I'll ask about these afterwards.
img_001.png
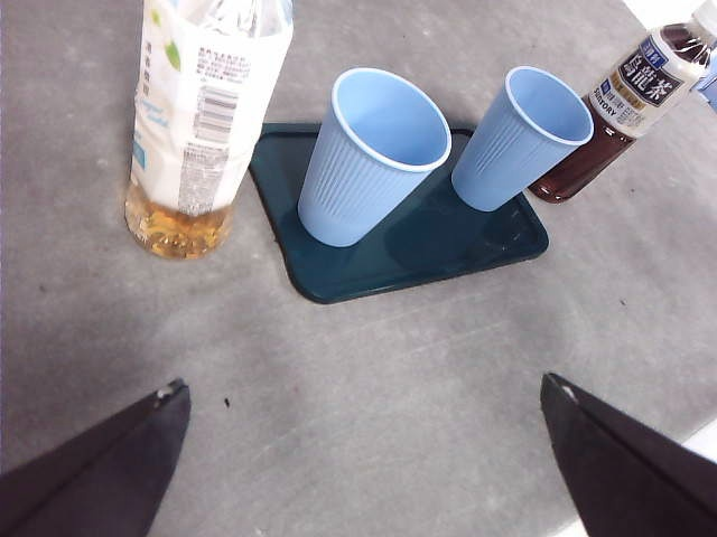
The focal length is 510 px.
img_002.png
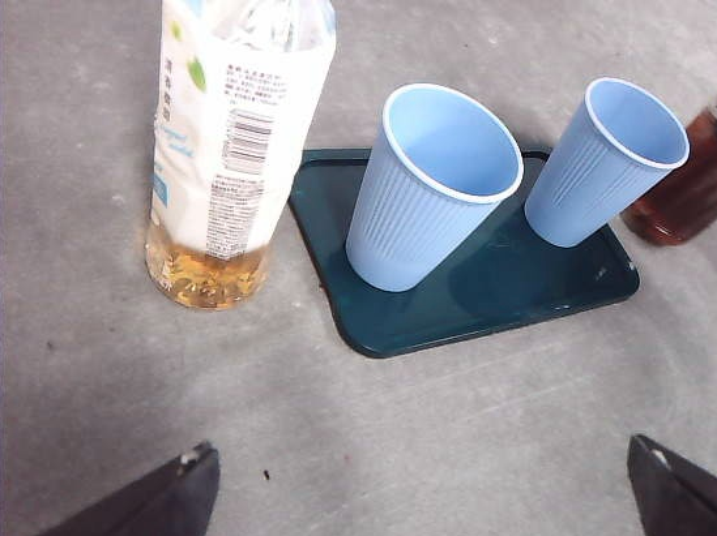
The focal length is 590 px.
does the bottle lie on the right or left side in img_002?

left

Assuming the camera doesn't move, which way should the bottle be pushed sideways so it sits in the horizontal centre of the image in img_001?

left

